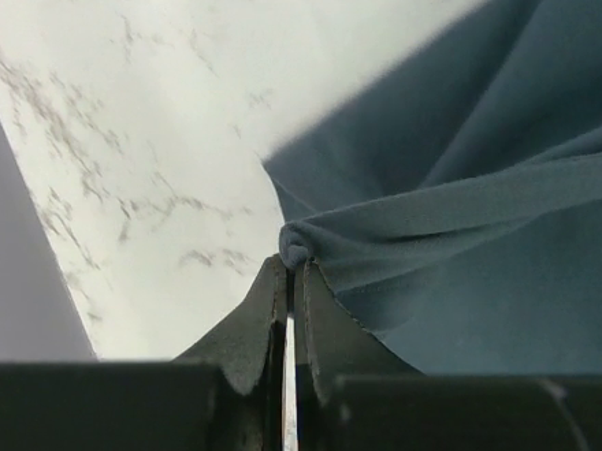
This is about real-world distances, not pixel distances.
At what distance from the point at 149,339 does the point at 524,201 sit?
0.692 feet

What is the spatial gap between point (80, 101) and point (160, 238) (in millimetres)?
85

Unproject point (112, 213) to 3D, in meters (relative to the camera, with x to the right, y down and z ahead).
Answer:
(-0.102, -0.006, 0.289)

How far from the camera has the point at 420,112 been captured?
21.1cm

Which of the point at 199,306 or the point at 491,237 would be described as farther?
the point at 199,306

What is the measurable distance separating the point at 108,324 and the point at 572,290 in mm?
241

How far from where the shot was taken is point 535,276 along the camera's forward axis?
0.660 feet

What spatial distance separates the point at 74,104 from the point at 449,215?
0.207 m

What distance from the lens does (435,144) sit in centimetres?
21.2

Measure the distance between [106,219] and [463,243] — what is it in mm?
192

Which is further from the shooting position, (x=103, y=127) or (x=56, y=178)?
(x=56, y=178)

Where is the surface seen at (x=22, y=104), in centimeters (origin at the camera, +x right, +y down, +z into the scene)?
(-15.7, -6.8, 29.7)

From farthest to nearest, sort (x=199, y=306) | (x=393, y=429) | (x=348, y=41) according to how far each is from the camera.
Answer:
(x=199, y=306)
(x=348, y=41)
(x=393, y=429)

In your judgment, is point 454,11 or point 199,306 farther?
point 199,306

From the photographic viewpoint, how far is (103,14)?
262mm

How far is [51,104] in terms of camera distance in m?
0.289

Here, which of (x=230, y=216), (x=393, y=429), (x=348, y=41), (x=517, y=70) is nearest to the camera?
(x=393, y=429)

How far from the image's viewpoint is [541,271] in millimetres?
200

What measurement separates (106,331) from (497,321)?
0.708 feet

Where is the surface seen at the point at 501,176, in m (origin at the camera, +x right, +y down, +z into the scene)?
(0.067, -0.016, 0.179)

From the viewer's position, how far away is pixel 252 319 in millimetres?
98

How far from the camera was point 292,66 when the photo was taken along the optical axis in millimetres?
230

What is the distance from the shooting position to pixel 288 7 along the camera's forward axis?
0.224 metres
